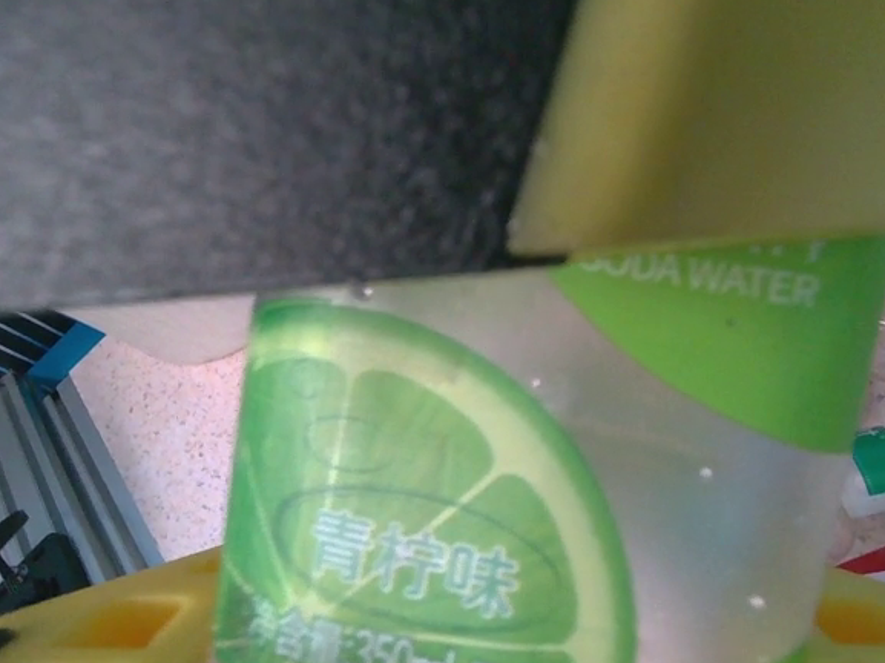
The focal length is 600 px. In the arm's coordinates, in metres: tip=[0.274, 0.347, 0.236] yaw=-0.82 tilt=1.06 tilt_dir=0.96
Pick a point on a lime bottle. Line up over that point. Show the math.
Lime bottle: pixel (442, 551)
Spot straight below the gripper: (483, 565)
Error right in the picture ≈ 0.010 m, after correcting for the viewing angle (in raw pixels, the point is left of the landing spot)
Error up in the picture ≈ -0.008 m, after correcting for the viewing angle (in raw pixels, the point is above the landing spot)
Picture right, in the arm's axes = (cos(yaw), sin(yaw)) = (cos(-0.82), sin(-0.82)) = (0.682, -0.731)
Picture up, in the arm's axes = (-sin(yaw), cos(yaw)) = (0.731, 0.682)
Move = error right × picture right + error up × picture up = 0.010 × (0.682, -0.731) + (-0.008) × (0.731, 0.682) = (0.001, -0.013) m
Goal = tip + move = (0.274, 0.347) + (0.001, -0.013) = (0.275, 0.334) m
Length of the move = √(0.001² + (-0.013)²) = 0.013 m
Lined up before moving (within 0.02 m)? 0.013 < 0.02, so yes
